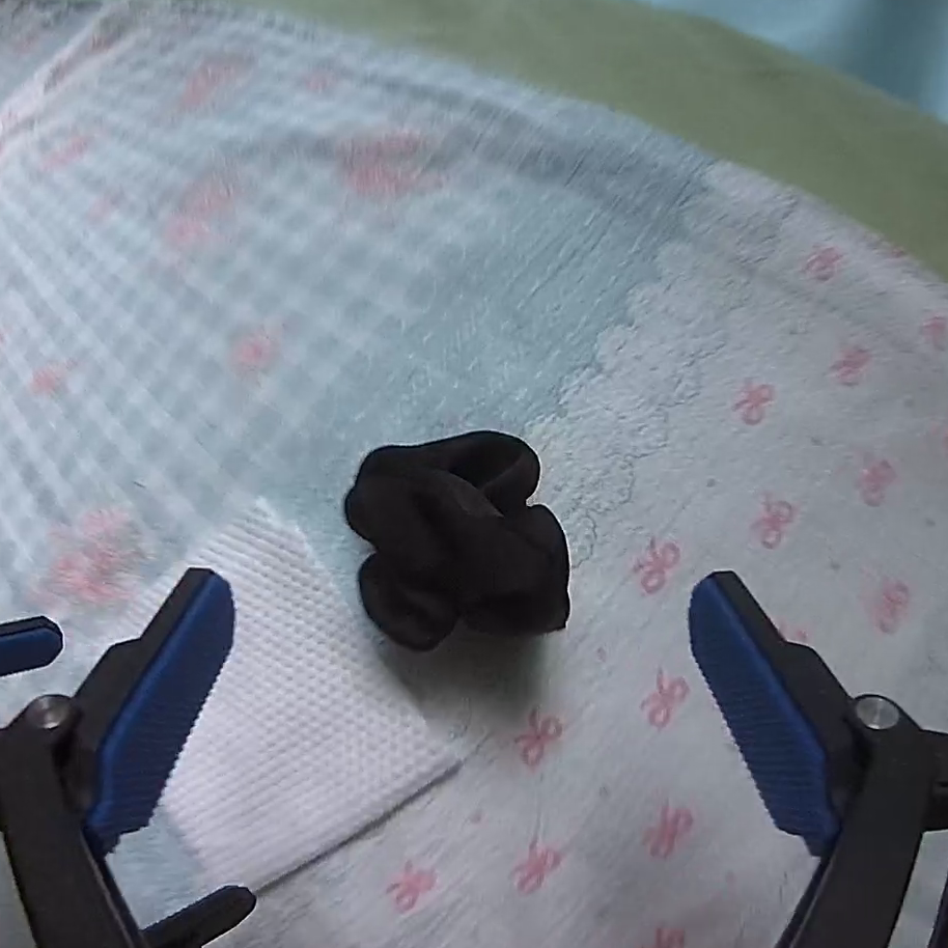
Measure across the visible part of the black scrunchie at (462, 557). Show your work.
Physical size ~ 5.0 cm
Edge pixels: (441, 439), (472, 629)
Size in the image = sqrt((472 - 441)**2 + (629 - 439)**2) = 193 px
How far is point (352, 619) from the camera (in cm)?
18.3
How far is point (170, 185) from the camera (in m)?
0.29
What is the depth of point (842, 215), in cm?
20.5
